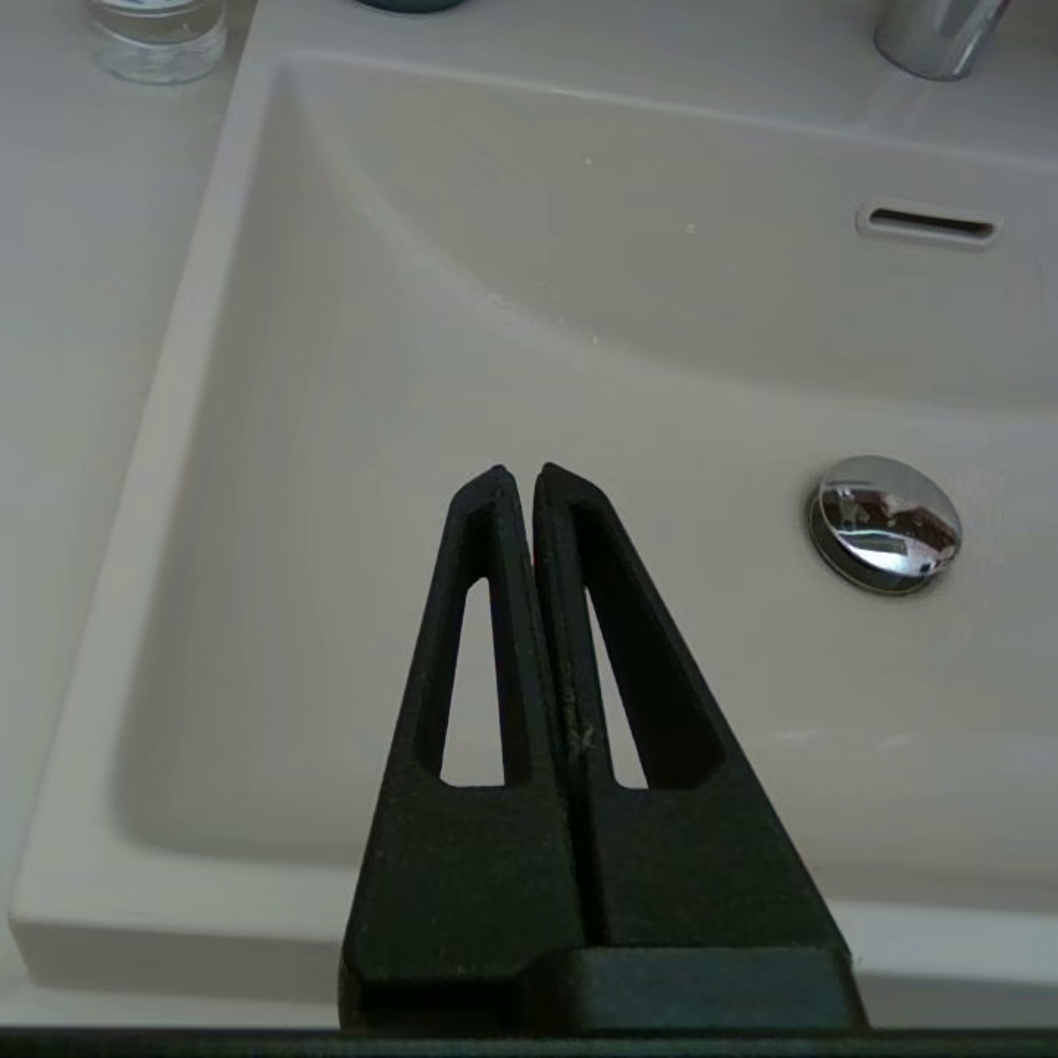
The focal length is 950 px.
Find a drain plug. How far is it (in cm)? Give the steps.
Position in the image: (885, 520)
Endpoints: (814, 489), (951, 564)
Size in the image = √((951 - 814)² + (564 - 489)²) = 156 px
True size ≈ 6.8 cm
Depth = focal length × true size / size in the image = 950 × 6.8 / 156 = 41.4 cm
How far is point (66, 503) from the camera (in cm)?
34.2
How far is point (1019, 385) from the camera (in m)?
0.481
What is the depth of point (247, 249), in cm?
32.8
